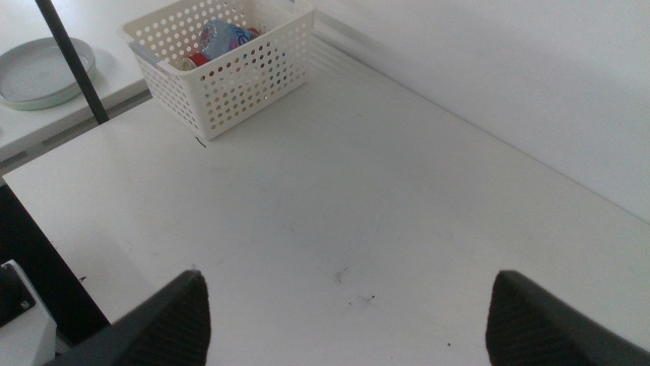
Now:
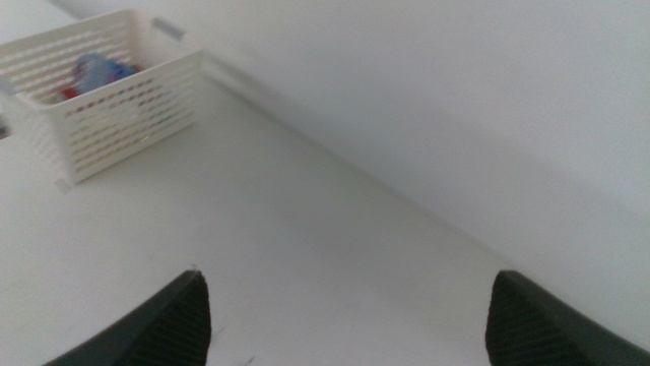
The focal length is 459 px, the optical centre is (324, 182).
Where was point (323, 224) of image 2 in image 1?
[433, 177]
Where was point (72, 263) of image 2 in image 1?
[212, 210]
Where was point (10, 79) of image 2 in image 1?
[150, 48]
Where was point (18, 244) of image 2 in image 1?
[168, 193]
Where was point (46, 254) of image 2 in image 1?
[191, 202]
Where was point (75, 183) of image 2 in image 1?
[210, 140]
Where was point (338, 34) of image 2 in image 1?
out of view
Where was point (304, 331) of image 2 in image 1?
[417, 278]
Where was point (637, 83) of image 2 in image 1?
out of view
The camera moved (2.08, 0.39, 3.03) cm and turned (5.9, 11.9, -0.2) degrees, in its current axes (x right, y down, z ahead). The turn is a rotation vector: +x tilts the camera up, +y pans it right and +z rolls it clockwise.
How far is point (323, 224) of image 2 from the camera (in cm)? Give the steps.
Match in image 1: (433, 177)
Lens distortion: small
Corrected for the turn = (433, 177) rotated by (-5.9, -11.9, 0.2) degrees = (336, 224)
Disparity in x = 336 - 323 = 13 px
Pixels from centre = 336 - 324 = 12 px
Depth = (focal length × move right - pixels from centre × move ahead) / disparity = (459 × 2.08 - 12 × 3.03) / 13 = (954.72 - 36.36) / 13 = 918.36 / 13 = 70.6 cm
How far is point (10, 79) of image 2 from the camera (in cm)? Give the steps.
Match in image 1: (150, 48)
Lens distortion: small
Corrected for the turn = (150, 48) rotated by (-5.9, -11.9, 0.2) degrees = (37, 86)
Disparity in x = 37 - 10 = 27 px
Pixels from centre = 37 - 324 = -287 px
Depth = (focal length × move right - pixels from centre × move ahead) / disparity = (459 × 2.08 - (-287) × 3.03) / 27 = (954.72 - (-869.61)) / 27 = 1824.33 / 27 = 67.6 cm
